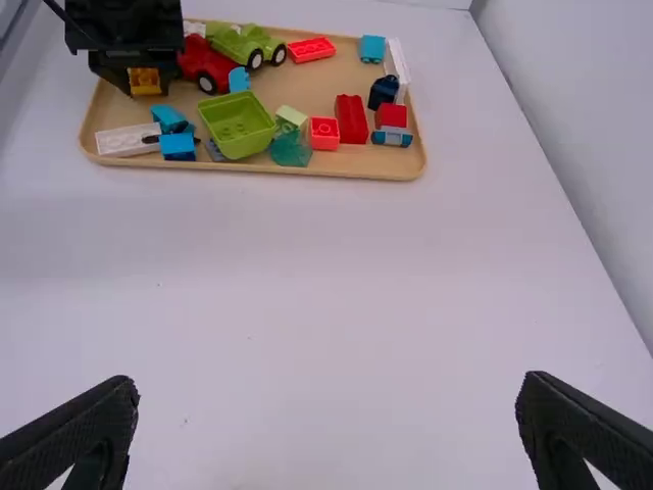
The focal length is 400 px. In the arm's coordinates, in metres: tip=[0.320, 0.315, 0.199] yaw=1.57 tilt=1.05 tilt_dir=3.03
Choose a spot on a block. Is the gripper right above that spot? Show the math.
Block: pixel (350, 109)
Going straight down, the gripper lands at: (275, 477)
Error right in the image ≈ 0.063 m
Error up in the image ≈ 0.383 m
Image right, in the arm's axes = (cos(yaw), sin(yaw)) = (cos(1.57), sin(1.57)) = (0.001, 1.000)
Image up, in the arm's axes = (-sin(yaw), cos(yaw)) = (-1.000, 0.001)
Move = error right · image right + error up · image up = 0.063 · (0.001, 1.000) + 0.383 · (-1.000, 0.001) = (-0.383, 0.063) m
Target = tip + move = (0.320, 0.315) + (-0.383, 0.063) = (-0.063, 0.378) m
Length of the move = √((-0.383)² + 0.063²) = 0.388 m
Lined up (within 0.02 m)? 0.388 ≥ 0.02, so no
